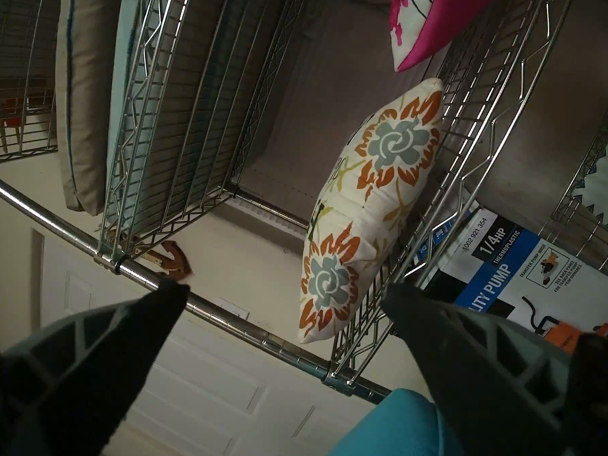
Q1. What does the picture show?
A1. A tilted view of metal wire shelves holding cushions and a boxed pump, with dark gripper fingers at the bottom edge.

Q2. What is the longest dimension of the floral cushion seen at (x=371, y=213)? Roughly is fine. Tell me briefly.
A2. around 32 cm

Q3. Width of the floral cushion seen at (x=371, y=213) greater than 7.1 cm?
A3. Yes

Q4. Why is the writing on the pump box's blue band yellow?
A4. It isn't yellow; it's white.

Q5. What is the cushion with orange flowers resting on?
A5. It is resting on a metal wire shelf.

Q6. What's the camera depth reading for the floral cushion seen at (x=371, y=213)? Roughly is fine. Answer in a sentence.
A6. The depth is 36 cm.

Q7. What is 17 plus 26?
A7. 43

